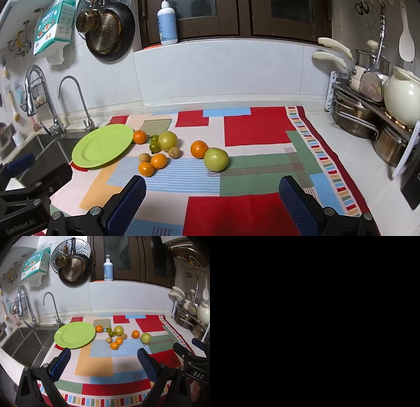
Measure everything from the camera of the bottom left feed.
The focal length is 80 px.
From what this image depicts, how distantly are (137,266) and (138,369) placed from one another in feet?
2.090

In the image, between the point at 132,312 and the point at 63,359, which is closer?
the point at 63,359

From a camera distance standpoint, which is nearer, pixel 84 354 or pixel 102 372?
pixel 102 372

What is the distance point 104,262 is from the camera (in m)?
0.437

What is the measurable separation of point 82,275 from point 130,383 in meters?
0.554

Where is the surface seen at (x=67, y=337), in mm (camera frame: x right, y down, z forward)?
(-188, 63, 383)

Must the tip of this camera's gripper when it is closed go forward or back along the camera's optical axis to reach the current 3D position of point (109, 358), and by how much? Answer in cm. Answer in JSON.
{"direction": "forward", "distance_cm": 15.1}

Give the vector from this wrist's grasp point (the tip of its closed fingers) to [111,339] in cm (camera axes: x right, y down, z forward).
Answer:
(3.2, 2.5, 21.7)

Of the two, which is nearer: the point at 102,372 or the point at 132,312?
the point at 102,372

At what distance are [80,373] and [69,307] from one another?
1.532 ft

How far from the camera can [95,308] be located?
0.557m

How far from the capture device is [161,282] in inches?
19.07

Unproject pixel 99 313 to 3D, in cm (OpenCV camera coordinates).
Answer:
(-3.4, -8.3, 55.9)

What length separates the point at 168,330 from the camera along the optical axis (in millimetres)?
395

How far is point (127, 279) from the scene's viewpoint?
1.651 feet

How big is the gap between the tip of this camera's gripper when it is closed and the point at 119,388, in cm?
16.5

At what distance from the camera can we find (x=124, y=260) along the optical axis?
43.0 cm

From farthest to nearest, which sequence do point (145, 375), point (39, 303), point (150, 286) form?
1. point (39, 303)
2. point (150, 286)
3. point (145, 375)

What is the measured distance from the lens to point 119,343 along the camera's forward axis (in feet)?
1.071

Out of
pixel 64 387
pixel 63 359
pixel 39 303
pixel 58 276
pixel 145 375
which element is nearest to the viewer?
pixel 63 359

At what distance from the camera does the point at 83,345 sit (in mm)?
342

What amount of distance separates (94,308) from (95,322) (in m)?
0.117

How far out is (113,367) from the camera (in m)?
0.247

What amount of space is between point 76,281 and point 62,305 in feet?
0.709

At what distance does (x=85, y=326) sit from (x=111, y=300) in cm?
24.3

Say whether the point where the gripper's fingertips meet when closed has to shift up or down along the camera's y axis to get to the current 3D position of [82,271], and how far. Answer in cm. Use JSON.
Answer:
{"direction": "up", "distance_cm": 34.8}

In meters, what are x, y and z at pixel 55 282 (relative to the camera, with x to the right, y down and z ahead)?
(-0.340, -0.304, 0.438)
